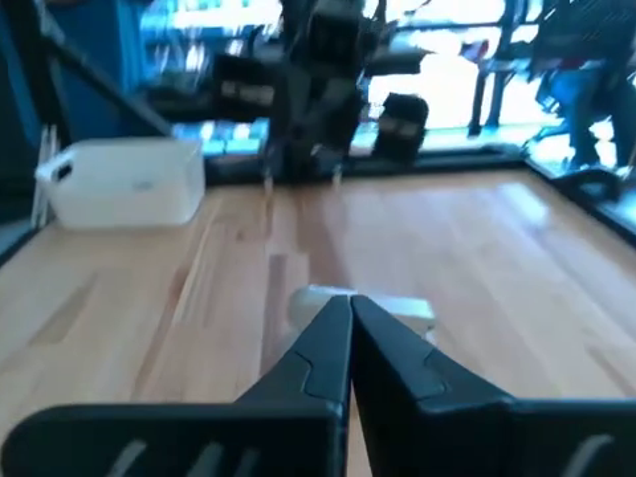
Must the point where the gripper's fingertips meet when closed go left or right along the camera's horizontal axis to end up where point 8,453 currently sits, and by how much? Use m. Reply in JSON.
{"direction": "left", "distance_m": 0.036}

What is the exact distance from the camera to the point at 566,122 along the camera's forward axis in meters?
3.013

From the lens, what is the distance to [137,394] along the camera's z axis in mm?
326

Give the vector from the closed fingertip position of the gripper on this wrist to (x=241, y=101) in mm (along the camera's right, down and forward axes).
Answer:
(-74, -136, 257)

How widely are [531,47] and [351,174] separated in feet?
6.152

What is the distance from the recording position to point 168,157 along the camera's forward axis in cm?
64.4

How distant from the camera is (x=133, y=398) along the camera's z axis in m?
0.323

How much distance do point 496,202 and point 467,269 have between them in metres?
0.190

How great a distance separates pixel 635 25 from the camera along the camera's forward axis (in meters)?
2.004

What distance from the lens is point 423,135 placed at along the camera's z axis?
15.42 inches

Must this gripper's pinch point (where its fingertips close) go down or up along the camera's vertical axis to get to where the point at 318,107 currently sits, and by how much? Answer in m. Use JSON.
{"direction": "up", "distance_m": 0.129}

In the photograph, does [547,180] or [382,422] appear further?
[547,180]

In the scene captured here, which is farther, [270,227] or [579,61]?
[579,61]

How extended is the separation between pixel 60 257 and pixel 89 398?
0.820ft

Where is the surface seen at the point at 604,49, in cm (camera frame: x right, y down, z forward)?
(137.1, -90.4, 205.7)

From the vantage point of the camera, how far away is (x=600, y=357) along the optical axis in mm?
345

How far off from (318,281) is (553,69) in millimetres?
2214

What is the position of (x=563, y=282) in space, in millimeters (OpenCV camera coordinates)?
(248, 45, 435)

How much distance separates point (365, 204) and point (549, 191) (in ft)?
0.895

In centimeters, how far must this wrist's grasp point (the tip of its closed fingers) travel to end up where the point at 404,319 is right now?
24.5

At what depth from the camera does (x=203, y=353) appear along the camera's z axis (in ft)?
1.192

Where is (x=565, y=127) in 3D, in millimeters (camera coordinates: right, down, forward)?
(1737, -780, 3031)

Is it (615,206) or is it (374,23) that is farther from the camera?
(615,206)

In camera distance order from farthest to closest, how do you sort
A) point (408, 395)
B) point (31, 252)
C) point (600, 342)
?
point (31, 252) > point (600, 342) > point (408, 395)

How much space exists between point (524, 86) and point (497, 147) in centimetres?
323.3

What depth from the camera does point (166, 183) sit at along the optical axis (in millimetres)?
538

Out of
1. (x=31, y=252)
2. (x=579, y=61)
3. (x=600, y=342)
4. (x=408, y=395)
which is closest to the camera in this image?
(x=408, y=395)
